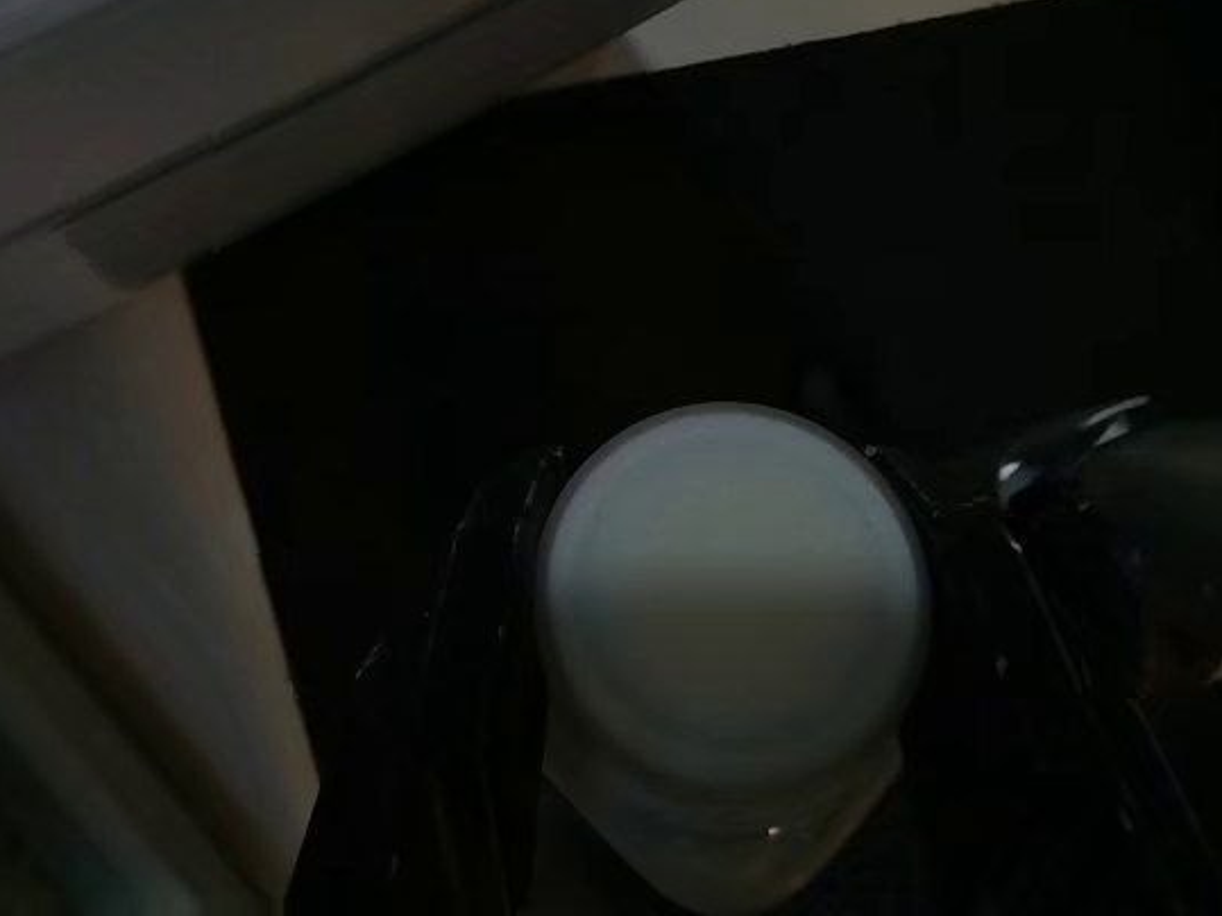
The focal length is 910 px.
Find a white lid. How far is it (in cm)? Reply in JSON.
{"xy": [733, 592], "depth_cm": 7.9}
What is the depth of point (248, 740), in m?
0.566
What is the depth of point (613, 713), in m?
0.076
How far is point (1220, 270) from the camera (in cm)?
80.3
